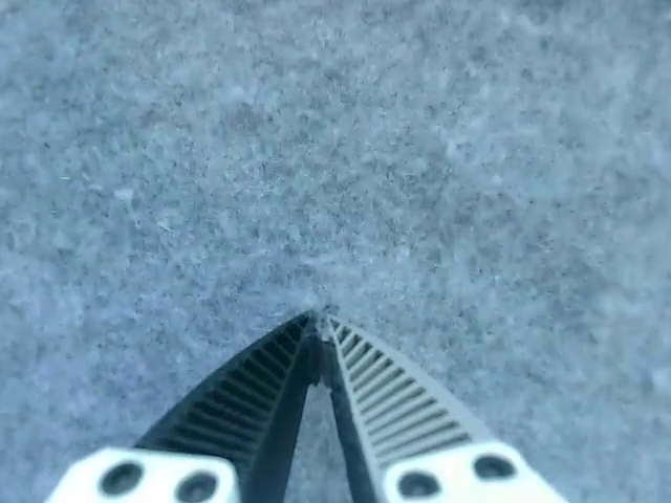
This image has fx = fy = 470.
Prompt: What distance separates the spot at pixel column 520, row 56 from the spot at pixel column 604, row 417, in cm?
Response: ~11 cm

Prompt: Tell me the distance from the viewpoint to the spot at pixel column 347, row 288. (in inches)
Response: 5 in, roughly.

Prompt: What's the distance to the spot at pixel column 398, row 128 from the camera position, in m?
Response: The depth is 0.14 m.

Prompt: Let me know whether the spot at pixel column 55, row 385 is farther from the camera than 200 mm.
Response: No

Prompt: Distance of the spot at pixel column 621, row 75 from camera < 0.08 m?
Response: No

